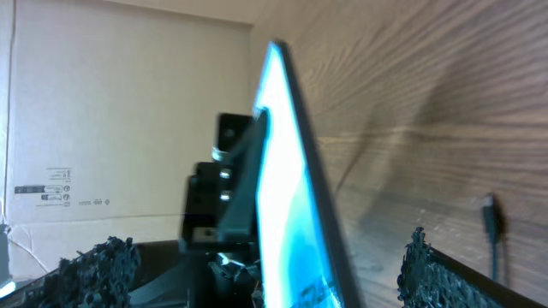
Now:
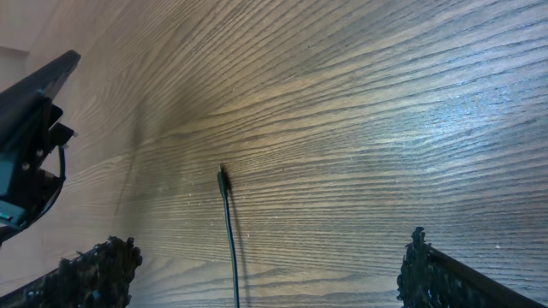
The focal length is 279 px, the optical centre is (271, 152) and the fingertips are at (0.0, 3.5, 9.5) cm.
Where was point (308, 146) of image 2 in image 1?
out of view
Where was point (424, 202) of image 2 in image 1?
out of view
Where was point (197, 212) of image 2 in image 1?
[431, 237]
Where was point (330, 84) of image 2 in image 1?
out of view
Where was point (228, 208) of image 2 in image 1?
[495, 258]
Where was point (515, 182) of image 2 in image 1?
out of view
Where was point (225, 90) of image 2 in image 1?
[526, 89]
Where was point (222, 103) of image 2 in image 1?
[514, 107]
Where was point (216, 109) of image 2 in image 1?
[499, 115]
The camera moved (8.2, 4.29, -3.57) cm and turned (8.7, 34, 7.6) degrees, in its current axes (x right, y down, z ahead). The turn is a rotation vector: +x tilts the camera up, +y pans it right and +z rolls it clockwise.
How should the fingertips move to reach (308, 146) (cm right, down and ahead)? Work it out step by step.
Same point in image 1: out of view, so can't triangulate
Depth by eye ~ 23.2 cm
Right of the camera = (x - centre x) * depth / focal length = (308 - 271) * 23.2 / 279 = 3.1 cm
Down from the camera = (y - centre y) * depth / focal length = (146 - 152) * 23.2 / 279 = -0.5 cm
Offset = (right, down, depth) - fingertips = (3.1, -0.5, 23.2) - (0.0, 3.5, 9.5) = (3.1, -4.0, 13.7) cm
Between the fingers? no
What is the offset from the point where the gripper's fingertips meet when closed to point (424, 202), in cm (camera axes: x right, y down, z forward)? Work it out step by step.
Same point in image 1: out of view, so can't triangulate
Depth by eye ~ 18.1 cm
Right of the camera = (x - centre x) * depth / focal length = (424 - 271) * 18.1 / 279 = 9.9 cm
Down from the camera = (y - centre y) * depth / focal length = (202 - 152) * 18.1 / 279 = 3.2 cm
Offset = (right, down, depth) - fingertips = (9.9, 3.2, 18.1) - (0.0, 3.5, 9.5) = (9.9, -0.3, 8.6) cm
Between the fingers? no
